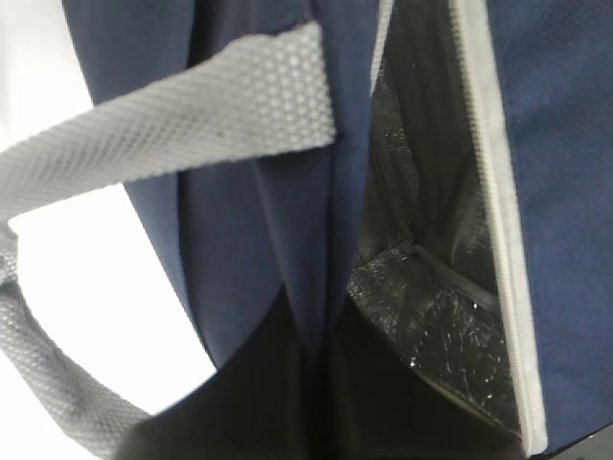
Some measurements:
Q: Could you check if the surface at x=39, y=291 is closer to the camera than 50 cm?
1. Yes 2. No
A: 1. Yes
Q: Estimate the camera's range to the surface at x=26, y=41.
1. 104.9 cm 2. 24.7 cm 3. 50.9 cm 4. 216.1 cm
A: 2. 24.7 cm
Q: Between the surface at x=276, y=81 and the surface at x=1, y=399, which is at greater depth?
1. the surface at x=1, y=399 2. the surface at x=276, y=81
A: 1. the surface at x=1, y=399
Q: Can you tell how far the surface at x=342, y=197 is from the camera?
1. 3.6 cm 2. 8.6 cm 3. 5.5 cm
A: 2. 8.6 cm
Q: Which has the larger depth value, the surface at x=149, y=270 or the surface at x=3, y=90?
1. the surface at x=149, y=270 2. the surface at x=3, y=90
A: 1. the surface at x=149, y=270
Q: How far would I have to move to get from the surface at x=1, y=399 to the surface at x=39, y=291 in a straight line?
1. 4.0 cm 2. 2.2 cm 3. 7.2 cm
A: 3. 7.2 cm
